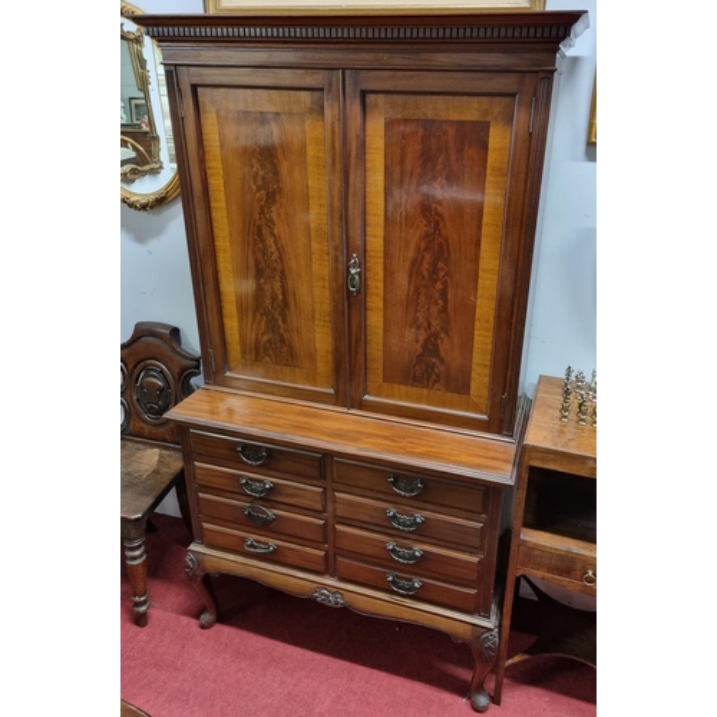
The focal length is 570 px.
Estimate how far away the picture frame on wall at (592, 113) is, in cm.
153.0
